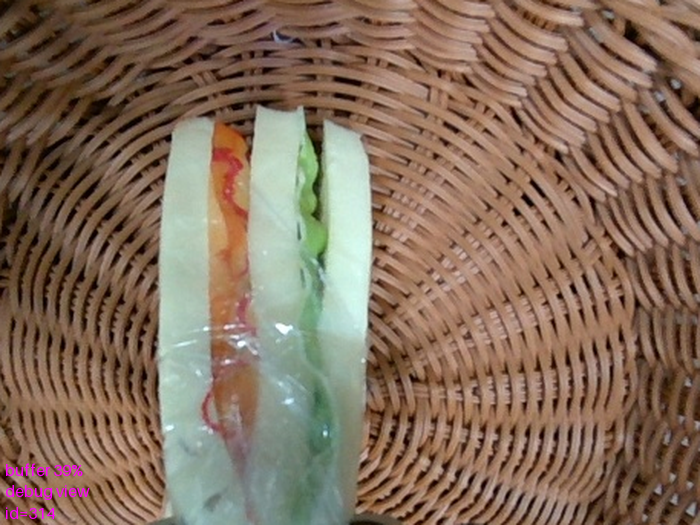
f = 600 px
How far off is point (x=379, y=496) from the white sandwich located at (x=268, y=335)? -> approx. 4.5 in
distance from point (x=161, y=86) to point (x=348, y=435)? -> approx. 4.6 in
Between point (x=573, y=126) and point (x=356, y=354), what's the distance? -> approx. 3.6 in
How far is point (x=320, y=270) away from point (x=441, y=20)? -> approx. 3.0 in
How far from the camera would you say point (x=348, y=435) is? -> approx. 4.7 in
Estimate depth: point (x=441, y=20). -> approx. 6.2 in
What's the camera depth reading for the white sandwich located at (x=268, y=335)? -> approx. 4.6 in
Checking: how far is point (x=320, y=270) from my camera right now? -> approx. 5.1 in
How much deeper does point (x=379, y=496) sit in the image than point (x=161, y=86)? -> approx. 1.2 in
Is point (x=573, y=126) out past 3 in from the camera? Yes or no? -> yes
